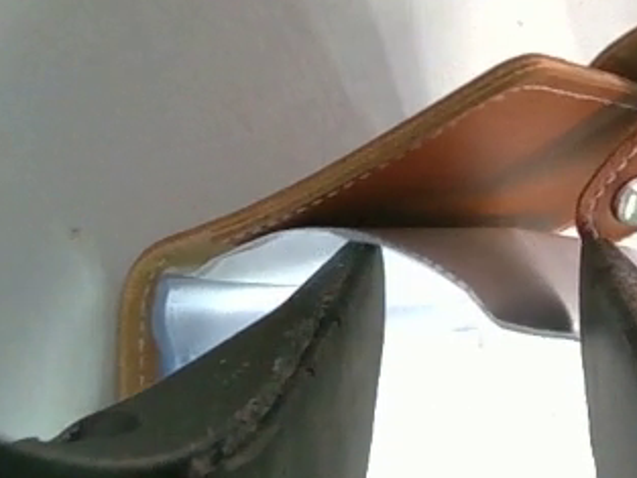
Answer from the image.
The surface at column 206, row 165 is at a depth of 162 millimetres.
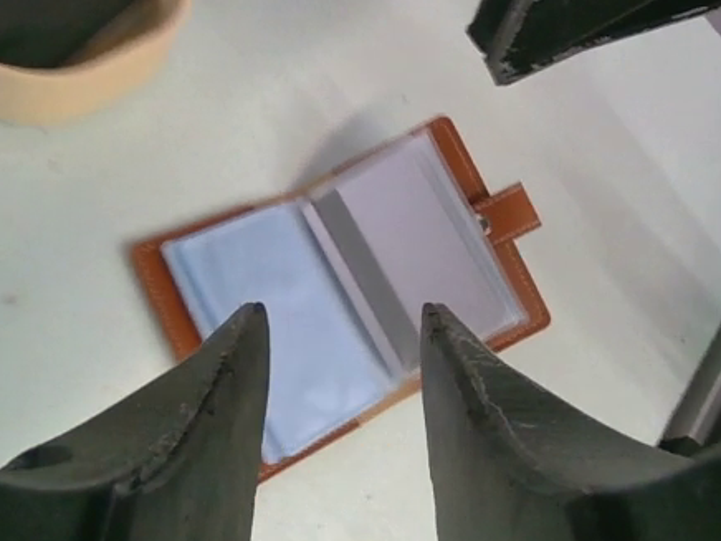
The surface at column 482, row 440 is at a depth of 82 millimetres.
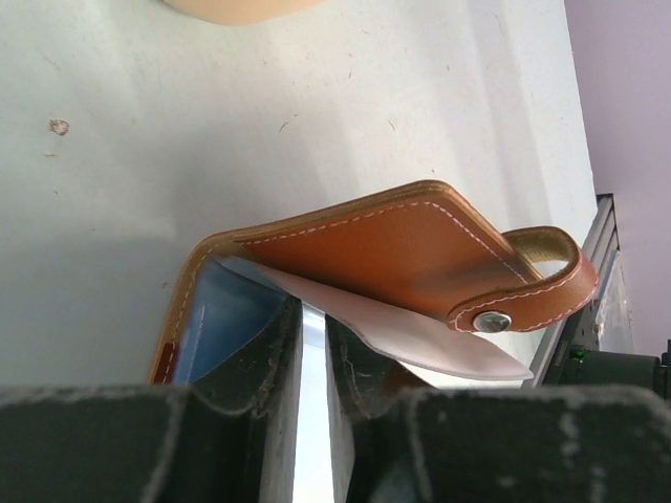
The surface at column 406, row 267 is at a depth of 114 millimetres.
